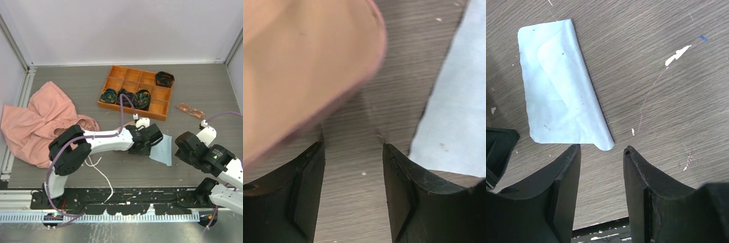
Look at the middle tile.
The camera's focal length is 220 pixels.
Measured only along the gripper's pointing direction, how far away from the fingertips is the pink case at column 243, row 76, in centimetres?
1.8 centimetres.

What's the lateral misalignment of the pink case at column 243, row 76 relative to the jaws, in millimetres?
From here, 62 millimetres left.

